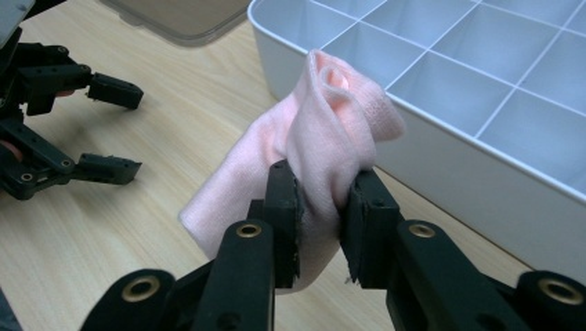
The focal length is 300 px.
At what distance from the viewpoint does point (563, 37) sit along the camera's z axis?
220mm

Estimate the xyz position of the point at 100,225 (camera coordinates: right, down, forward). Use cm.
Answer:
(-14.2, 4.5, 22.1)

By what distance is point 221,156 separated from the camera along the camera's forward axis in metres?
0.25

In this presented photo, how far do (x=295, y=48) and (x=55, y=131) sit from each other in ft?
0.79

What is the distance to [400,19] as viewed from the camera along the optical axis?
290 mm

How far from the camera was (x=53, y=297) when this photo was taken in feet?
0.64

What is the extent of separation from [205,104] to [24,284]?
0.19m

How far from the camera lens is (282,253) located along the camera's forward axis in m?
0.08

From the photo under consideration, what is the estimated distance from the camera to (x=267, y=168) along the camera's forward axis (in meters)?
0.10

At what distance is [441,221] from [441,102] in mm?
94

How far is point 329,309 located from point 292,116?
0.13 metres

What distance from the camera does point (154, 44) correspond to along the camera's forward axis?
1.112 ft

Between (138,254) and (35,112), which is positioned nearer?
(138,254)

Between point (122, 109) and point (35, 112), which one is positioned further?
point (122, 109)

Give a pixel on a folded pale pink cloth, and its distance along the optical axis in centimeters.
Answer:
[325, 130], 8.3 centimeters

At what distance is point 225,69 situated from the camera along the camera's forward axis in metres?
0.31

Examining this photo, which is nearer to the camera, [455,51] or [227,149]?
[227,149]

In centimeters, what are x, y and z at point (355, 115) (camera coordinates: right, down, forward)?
(1.8, -1.4, 8.4)

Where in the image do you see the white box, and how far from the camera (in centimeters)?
(484, 186), 15.9 centimeters
